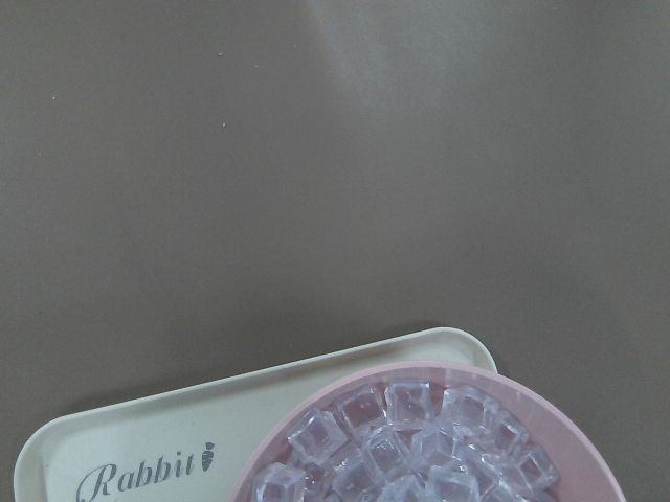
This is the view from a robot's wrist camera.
farther of pixel column 396, row 364 and pixel column 128, row 394: pixel column 128, row 394
pixel column 316, row 56 camera depth: 377 mm
range to pixel column 338, row 334: 336 mm
3D distance between pixel column 638, row 373 and pixel column 316, row 56: 333 mm
distance from pixel column 128, row 394 to pixel column 338, row 334: 144 mm
